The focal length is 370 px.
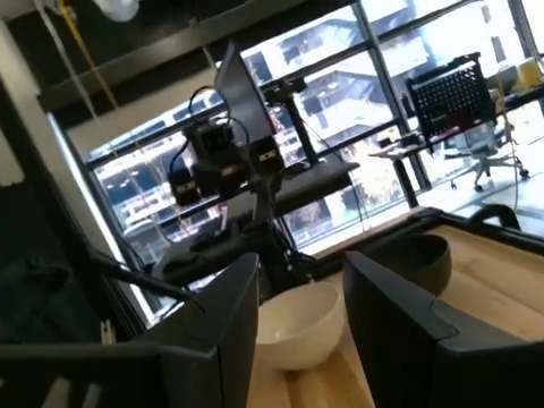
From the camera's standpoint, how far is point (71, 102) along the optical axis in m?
3.21

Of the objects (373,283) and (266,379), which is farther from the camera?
(266,379)

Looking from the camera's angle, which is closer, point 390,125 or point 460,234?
point 460,234

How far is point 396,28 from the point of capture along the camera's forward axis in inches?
137.89

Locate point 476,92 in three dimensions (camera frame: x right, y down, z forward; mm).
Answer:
(1300, -710, 2338)

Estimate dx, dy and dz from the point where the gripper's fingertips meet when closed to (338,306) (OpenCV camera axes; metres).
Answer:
(0.079, 0.120, 0.388)

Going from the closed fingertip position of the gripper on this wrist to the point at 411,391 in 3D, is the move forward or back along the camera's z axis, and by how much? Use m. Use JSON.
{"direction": "back", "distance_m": 0.043}

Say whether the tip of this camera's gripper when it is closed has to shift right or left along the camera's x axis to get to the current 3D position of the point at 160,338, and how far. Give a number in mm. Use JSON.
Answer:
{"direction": "left", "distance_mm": 28}

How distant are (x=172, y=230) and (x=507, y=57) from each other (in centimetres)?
368.9

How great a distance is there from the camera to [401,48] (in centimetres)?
353.8

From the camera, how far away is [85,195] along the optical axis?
128.27 inches

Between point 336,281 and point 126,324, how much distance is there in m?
0.45

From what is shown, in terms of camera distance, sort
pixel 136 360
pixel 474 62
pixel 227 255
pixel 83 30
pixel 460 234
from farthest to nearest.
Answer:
pixel 83 30
pixel 474 62
pixel 227 255
pixel 460 234
pixel 136 360

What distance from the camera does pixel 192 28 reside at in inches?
126.26

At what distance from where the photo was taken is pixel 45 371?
0.04m

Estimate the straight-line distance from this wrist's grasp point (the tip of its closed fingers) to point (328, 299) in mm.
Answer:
476

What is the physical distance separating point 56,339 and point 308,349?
2.99m

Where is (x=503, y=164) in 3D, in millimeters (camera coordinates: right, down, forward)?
(2216, -373, 3517)

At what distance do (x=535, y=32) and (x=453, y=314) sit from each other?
4.58 metres

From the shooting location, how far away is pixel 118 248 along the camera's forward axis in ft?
11.17

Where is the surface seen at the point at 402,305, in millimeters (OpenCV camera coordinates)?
(25, 20, 71)

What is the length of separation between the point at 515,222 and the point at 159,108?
3183mm

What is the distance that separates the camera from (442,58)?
11.685 ft

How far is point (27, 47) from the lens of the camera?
310.3 cm

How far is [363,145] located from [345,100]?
481 mm

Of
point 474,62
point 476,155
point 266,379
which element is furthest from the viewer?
point 476,155

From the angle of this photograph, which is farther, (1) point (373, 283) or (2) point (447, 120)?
(2) point (447, 120)
